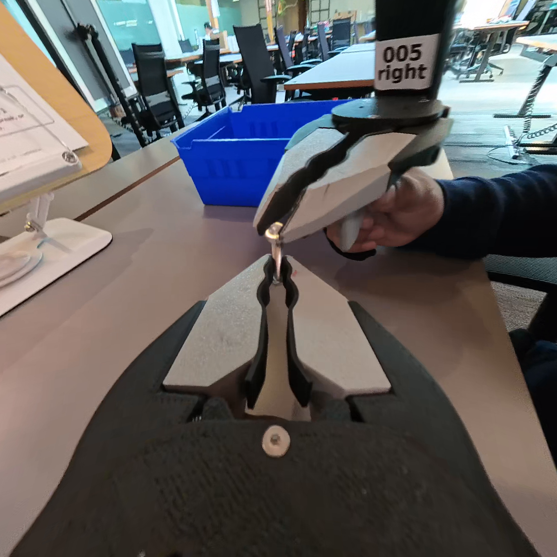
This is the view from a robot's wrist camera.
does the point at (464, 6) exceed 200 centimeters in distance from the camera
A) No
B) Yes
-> B
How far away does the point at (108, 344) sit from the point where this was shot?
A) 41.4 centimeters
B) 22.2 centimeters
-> B
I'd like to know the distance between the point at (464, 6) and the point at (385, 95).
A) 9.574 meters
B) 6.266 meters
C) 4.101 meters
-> B
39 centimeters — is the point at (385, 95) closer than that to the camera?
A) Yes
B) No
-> A
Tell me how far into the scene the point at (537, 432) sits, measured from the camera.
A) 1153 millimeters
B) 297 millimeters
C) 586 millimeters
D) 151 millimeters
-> D
